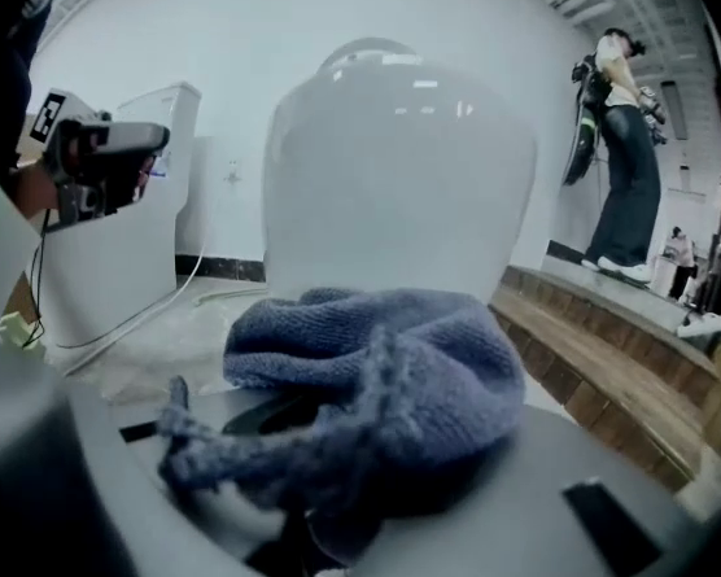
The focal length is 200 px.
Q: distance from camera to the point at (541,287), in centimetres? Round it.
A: Its depth is about 70 centimetres.
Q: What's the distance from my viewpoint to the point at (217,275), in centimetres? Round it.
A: The point at (217,275) sits about 72 centimetres away.
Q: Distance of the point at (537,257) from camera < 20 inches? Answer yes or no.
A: No.
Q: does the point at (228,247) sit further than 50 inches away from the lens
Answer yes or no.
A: No.
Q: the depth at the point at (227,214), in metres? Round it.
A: 0.64 metres, roughly.
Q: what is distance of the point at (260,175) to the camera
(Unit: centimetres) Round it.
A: 61 centimetres from the camera.
